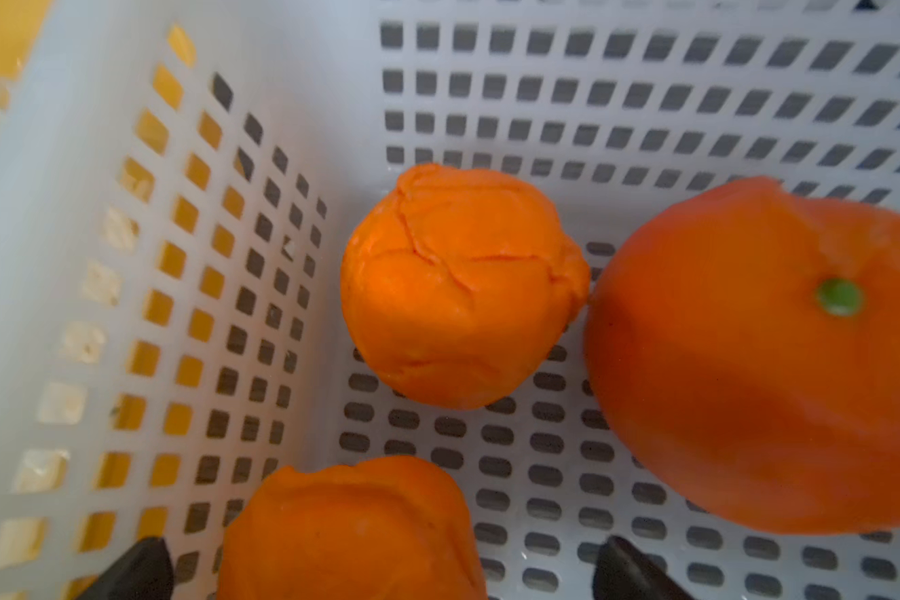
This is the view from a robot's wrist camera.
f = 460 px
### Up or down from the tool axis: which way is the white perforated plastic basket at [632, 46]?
up

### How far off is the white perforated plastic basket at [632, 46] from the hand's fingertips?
13.5 cm

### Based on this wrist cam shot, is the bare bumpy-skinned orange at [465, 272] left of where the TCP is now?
no

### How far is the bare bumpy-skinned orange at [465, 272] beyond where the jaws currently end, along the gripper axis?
3.4 cm

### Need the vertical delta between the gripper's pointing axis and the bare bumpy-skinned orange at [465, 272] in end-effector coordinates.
4.6 cm up

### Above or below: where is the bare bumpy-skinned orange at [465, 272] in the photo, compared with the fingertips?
above

